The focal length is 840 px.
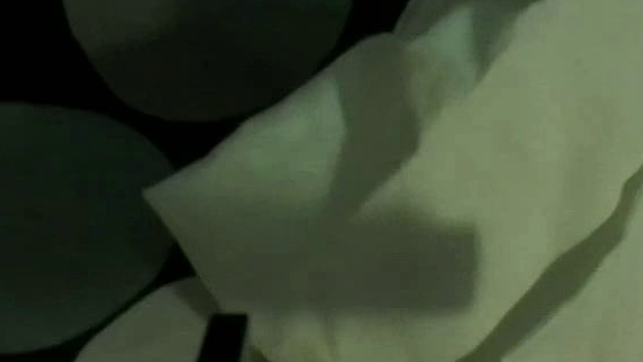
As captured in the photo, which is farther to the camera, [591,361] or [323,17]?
[323,17]

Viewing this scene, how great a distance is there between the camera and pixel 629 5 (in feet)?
0.720

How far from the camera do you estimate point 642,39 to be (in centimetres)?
22.3

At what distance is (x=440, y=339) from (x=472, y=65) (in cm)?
6.6

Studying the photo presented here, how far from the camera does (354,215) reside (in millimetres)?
193

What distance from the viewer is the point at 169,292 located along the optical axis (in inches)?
8.99

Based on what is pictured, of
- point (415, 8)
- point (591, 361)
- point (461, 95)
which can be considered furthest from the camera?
point (415, 8)

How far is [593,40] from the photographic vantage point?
0.687 feet

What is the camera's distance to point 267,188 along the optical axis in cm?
19.8

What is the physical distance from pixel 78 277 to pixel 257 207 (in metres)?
0.065

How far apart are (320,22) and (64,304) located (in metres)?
0.117

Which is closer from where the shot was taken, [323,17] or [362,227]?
[362,227]

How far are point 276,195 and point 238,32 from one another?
87mm

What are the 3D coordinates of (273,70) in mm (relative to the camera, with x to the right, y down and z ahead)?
(-15, -34, 265)

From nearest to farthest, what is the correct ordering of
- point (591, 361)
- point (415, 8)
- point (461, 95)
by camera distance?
point (461, 95) → point (591, 361) → point (415, 8)

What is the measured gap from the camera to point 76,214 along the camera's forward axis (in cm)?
24.0

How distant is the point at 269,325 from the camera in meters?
0.205

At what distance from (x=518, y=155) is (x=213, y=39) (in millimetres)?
111

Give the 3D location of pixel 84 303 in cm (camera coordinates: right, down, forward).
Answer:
(-6.5, 3.4, 22.8)

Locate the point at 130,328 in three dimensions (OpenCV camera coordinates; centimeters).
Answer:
(-5.2, 4.0, 22.5)

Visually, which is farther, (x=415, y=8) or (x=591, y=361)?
(x=415, y=8)

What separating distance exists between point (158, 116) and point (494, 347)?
0.124m

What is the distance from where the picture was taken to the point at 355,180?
195 mm
